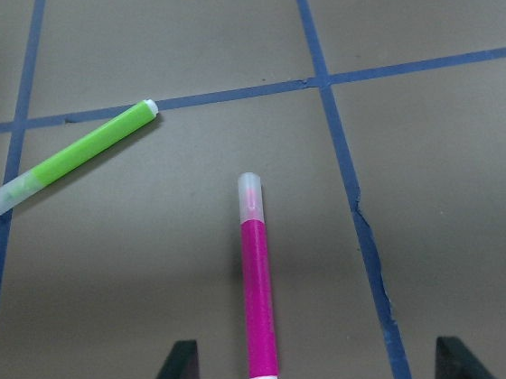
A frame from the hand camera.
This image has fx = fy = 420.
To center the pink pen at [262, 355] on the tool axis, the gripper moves 0.024 meters left and 0.033 meters down.
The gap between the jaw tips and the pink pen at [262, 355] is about 0.077 meters.
